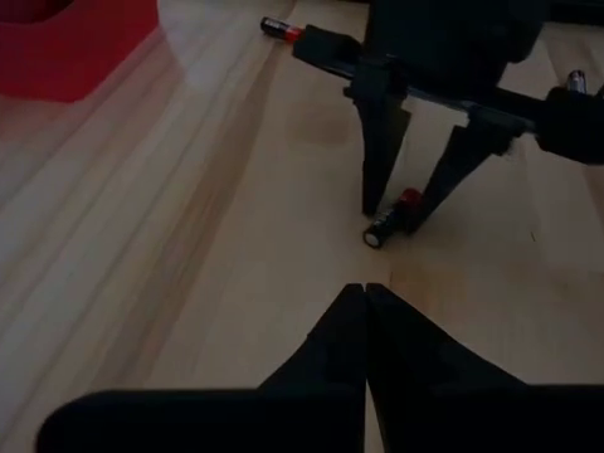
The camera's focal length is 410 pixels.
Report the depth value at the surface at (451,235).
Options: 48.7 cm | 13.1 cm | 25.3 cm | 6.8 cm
25.3 cm
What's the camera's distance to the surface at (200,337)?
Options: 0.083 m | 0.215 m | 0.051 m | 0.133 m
0.215 m
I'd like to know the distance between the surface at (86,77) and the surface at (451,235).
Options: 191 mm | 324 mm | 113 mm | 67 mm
324 mm
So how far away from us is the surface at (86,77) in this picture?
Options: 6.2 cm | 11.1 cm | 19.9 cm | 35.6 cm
35.6 cm
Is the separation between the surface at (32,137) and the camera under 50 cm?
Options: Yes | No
Yes
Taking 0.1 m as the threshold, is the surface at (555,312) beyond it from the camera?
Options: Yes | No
Yes
